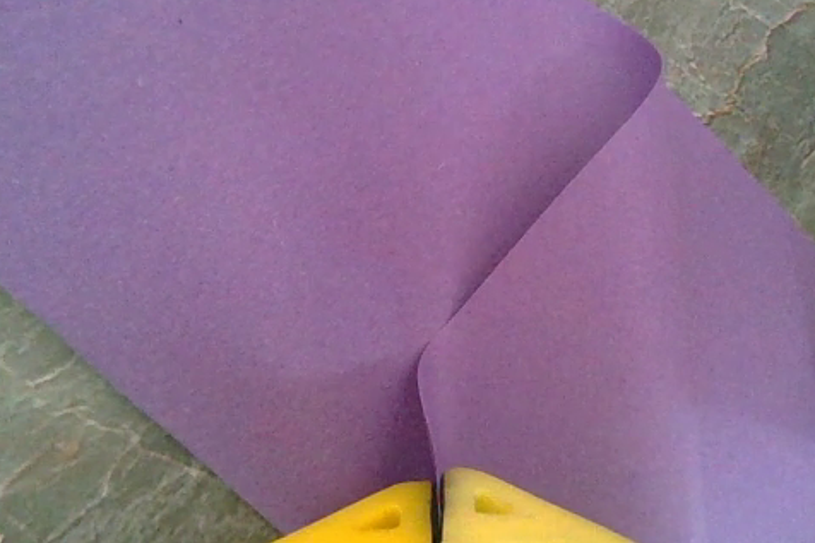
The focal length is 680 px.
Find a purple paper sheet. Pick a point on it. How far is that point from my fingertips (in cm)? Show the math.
Where the fingertips would meet: pixel (450, 509), depth ≈ 9.4 cm
Purple paper sheet: pixel (247, 103), depth ≈ 9.5 cm
Forward = object depth - fingertip depth = 9.5 - 9.4 = 0.1 cm
Right of the fingertips ≈ -2.9 cm
Down from the fingertips ≈ -5.7 cm
Total distance = √(forward² + right² + down²) = √(0.1² + (-2.9)² + (-5.7)²) = 6.4 cm
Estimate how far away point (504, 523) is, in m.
0.075
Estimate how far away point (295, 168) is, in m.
0.096
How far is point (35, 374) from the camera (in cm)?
8.4
